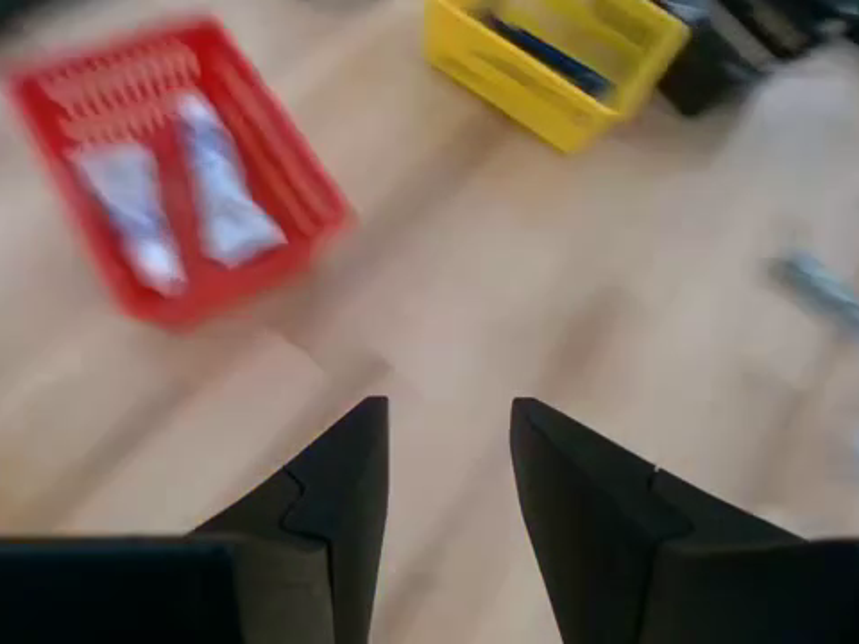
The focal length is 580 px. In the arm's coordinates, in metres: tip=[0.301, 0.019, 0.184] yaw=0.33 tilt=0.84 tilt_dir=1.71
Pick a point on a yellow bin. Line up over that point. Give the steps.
Yellow bin: at (620, 34)
Where the gripper would land: (342, 546)
Gap right in the picture ≈ 0.176 m
Gap up in the picture ≈ 0.336 m
Picture right, in the arm's axes = (cos(yaw), sin(yaw)) = (cos(0.33), sin(0.33)) = (0.946, 0.324)
Picture up, in the arm's axes = (-sin(yaw), cos(yaw)) = (-0.324, 0.946)
Move = gap right · picture right + gap up · picture up = 0.176 · (0.946, 0.324) + 0.336 · (-0.324, 0.946) = (0.058, 0.375) m
Goal = tip + move = (0.301, 0.019) + (0.058, 0.375) = (0.359, 0.394) m
Length of the move = √(0.058² + 0.375²) = 0.379 m
Lined up to begin with (within 0.02 m)? 0.379 ≥ 0.02, so no
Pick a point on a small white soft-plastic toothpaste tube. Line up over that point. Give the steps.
Small white soft-plastic toothpaste tube: at (238, 226)
Where the gripper would land: (342, 546)
Gap right in the picture ≈ -0.066 m
Gap up in the picture ≈ 0.160 m
Picture right, in the arm's axes = (cos(yaw), sin(yaw)) = (cos(0.33), sin(0.33)) = (0.946, 0.324)
Picture up, in the arm's axes = (-sin(yaw), cos(yaw)) = (-0.324, 0.946)
Move = gap right · picture right + gap up · picture up = -0.066 · (0.946, 0.324) + 0.160 · (-0.324, 0.946) = (-0.114, 0.130) m
Goal = tip + move = (0.301, 0.019) + (-0.114, 0.130) = (0.187, 0.149) m
Length of the move = √((-0.114)² + 0.130²) = 0.173 m
Lined up to begin with (within 0.02 m)? 0.173 ≥ 0.02, so no
